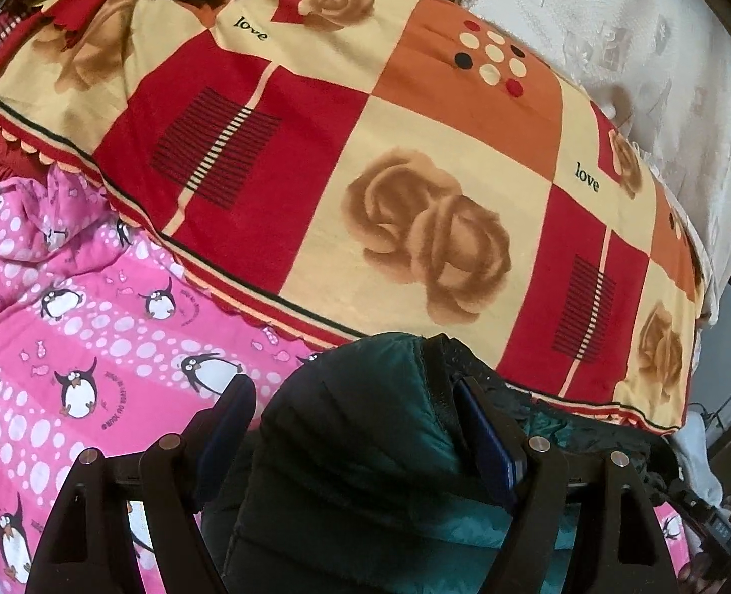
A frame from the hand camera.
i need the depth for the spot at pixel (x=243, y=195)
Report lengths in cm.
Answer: 29.8 centimeters
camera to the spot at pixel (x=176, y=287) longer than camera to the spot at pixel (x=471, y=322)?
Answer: no
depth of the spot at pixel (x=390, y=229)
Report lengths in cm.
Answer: 32.9 centimeters
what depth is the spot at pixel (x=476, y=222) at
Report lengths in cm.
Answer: 33.7 centimeters
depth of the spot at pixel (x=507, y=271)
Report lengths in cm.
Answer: 34.2 centimeters
